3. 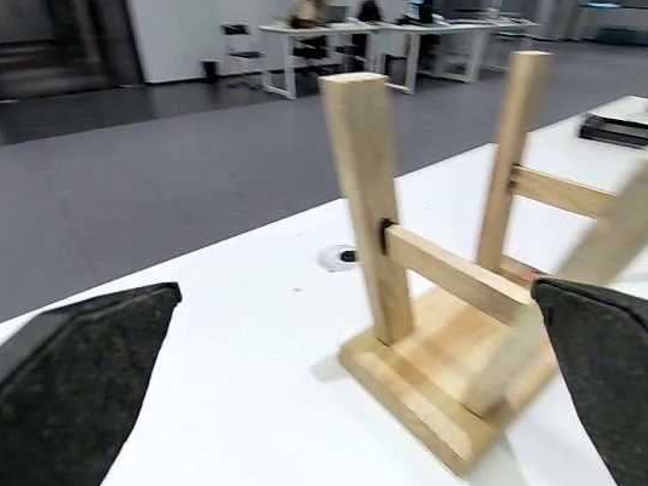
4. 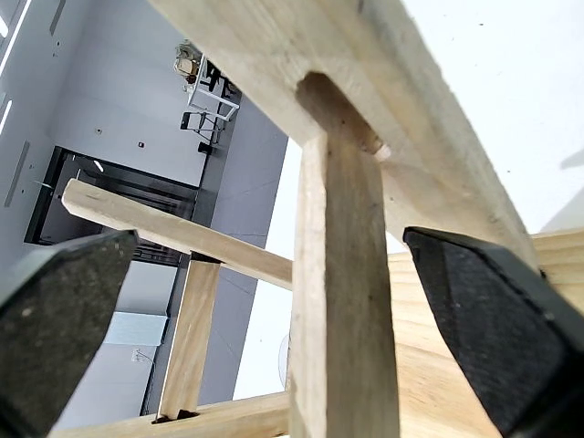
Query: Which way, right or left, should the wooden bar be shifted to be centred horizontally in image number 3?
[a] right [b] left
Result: b
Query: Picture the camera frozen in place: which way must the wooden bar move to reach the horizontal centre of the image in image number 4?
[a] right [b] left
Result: a
